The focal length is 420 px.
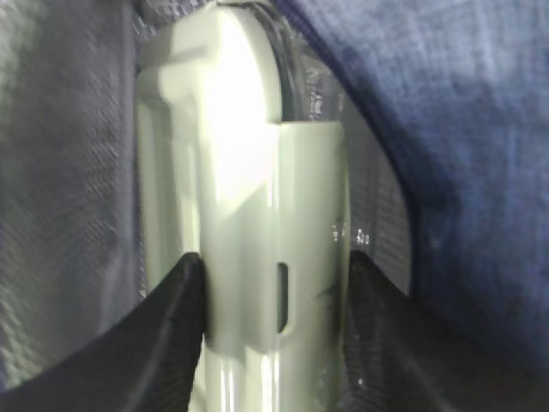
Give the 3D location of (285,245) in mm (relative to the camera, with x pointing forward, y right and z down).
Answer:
(90, 2, 12)

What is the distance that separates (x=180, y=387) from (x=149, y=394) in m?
0.022

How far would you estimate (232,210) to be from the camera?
95 millimetres

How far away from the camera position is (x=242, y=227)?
9.4 cm

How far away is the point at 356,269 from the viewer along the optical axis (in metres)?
0.104

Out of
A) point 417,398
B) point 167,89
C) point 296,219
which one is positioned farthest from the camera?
point 167,89

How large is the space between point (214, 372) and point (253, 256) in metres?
0.035

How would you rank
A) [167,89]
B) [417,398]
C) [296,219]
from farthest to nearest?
[167,89] → [296,219] → [417,398]

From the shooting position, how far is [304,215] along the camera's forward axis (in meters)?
0.090

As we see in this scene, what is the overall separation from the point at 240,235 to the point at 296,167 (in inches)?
0.79

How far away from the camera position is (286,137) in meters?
0.088

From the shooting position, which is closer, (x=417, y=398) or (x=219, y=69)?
(x=417, y=398)

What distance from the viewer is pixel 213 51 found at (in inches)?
3.79

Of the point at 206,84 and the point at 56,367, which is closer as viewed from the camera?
the point at 56,367

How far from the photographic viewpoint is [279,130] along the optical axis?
8.8cm

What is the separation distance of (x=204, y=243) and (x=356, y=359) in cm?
4.5

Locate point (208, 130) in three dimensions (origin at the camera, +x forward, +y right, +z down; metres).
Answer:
(0.097, -0.016, -0.014)

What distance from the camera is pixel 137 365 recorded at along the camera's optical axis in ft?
0.224

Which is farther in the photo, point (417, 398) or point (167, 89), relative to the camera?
point (167, 89)

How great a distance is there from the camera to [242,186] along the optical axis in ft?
0.306

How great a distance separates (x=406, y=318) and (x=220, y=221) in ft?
0.147

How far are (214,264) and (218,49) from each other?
0.163 ft

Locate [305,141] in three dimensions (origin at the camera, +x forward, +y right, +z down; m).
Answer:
(0.089, 0.006, -0.010)
